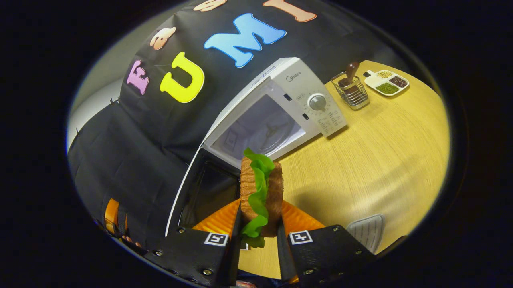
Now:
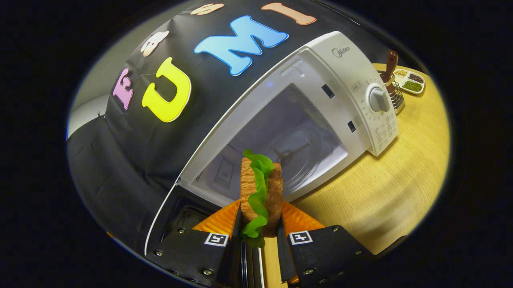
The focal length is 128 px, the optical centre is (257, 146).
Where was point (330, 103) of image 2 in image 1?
[289, 103]
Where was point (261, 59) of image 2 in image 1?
[261, 55]
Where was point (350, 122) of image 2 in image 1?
[304, 114]
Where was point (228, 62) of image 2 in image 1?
[233, 56]
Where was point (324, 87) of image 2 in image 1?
[284, 95]
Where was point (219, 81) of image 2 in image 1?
[227, 72]
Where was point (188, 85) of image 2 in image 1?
[202, 74]
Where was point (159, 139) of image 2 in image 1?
[177, 117]
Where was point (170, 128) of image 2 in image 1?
[187, 107]
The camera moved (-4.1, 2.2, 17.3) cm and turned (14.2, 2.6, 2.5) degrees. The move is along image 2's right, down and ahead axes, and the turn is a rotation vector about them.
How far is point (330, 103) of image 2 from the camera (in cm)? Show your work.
In image 1: (289, 103)
Lens distortion: too large to triangulate
Depth ≈ 14.9 cm
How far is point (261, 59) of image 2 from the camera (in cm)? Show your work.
In image 1: (261, 55)
Lens distortion: too large to triangulate
Depth ≈ 39.5 cm
